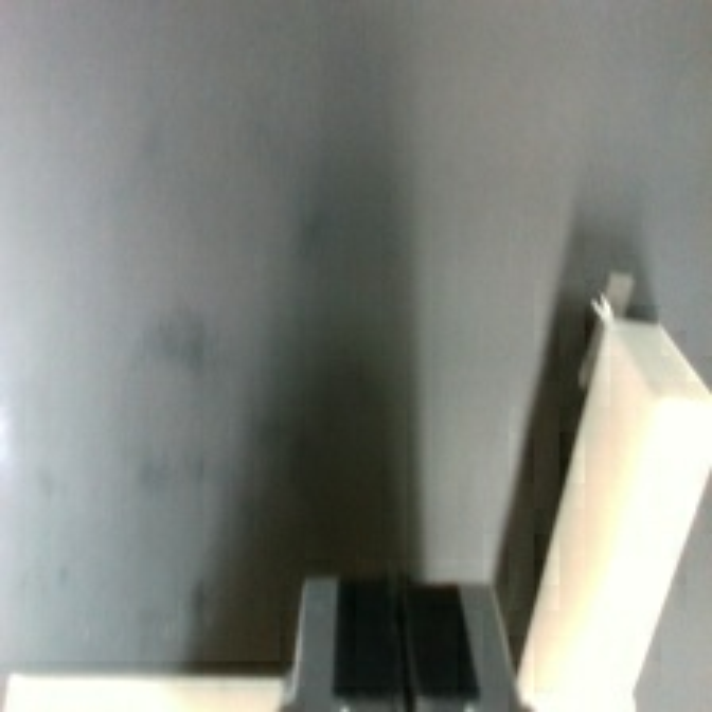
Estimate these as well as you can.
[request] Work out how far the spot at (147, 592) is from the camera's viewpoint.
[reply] 17.7 centimeters
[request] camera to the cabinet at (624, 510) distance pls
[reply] 15.3 centimeters
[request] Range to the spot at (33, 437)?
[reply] 15.4 centimeters
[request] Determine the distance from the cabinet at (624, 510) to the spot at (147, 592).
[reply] 15.8 centimeters
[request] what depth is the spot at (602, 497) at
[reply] 16.3 centimeters
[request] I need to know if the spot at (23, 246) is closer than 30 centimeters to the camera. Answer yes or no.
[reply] yes
